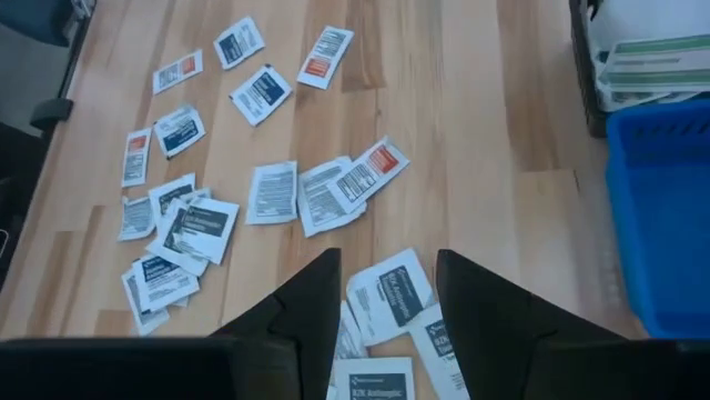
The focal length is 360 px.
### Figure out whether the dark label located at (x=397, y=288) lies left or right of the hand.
right

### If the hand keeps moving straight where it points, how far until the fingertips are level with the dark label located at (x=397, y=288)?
about 11 cm

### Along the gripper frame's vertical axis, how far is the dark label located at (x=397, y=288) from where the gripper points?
down 9 cm

